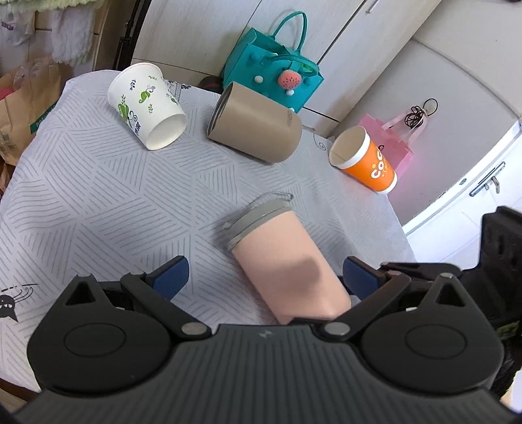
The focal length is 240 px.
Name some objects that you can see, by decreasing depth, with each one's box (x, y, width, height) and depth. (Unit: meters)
1. pink bag: [358, 113, 69, 65], 0.832 m
2. white cabinet: [306, 0, 134, 121], 0.766 m
3. teal handbag: [223, 11, 101, 102], 0.675 m
4. white cabinet: [133, 0, 230, 76], 0.672 m
5. orange paper cup: [329, 126, 68, 68], 0.385 m
6. brown cup: [207, 82, 95, 81], 0.252 m
7. white paper cup: [108, 62, 79, 88], 0.196 m
8. pink cup: [228, 200, 123, 124], 0.173 m

